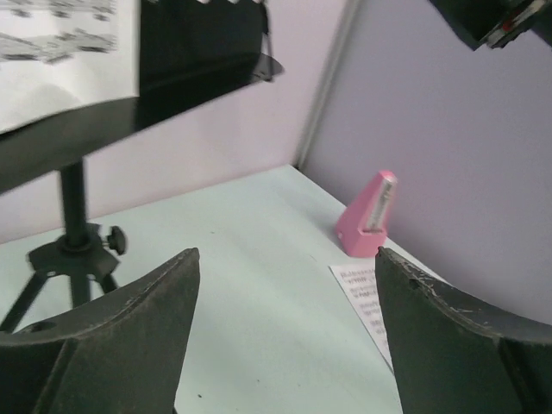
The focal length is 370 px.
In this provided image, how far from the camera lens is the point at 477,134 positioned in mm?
786

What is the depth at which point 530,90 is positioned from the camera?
0.70 m

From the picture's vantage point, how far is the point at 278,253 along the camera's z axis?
0.80 metres

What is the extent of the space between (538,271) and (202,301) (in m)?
0.70

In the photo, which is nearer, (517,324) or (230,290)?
(517,324)

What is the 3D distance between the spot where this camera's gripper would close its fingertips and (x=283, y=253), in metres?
0.66

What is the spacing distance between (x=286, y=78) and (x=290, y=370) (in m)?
0.65

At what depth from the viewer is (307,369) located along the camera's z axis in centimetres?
59.8

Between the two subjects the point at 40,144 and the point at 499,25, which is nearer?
the point at 40,144

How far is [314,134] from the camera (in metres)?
1.09

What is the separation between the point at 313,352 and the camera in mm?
628

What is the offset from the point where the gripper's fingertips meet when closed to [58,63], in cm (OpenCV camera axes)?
(-10.2, -8.2, 1.7)

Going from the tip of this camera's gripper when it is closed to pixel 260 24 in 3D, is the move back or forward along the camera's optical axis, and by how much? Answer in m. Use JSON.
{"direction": "forward", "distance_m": 0.171}

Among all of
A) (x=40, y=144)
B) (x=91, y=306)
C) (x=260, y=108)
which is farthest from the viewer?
(x=260, y=108)

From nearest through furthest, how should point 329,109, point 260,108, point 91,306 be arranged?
point 91,306
point 260,108
point 329,109

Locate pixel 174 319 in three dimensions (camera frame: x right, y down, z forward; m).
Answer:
(-0.031, 0.034, 0.115)

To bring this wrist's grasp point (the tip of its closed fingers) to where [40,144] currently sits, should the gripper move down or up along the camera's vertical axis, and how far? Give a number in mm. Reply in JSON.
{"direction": "up", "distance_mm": 46}

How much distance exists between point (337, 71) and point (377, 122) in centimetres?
18.0

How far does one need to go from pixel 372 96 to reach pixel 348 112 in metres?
0.08

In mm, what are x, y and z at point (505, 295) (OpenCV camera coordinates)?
(532, 204, 825)

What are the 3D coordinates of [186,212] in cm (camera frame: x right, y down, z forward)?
(-19.4, 1.1, 82.3)

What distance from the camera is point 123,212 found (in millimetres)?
774

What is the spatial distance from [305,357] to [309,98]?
676 millimetres

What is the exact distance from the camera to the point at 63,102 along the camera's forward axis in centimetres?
17.5

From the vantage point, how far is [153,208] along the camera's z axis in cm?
80.6

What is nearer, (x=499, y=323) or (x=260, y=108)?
(x=499, y=323)

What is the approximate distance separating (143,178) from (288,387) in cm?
49.6
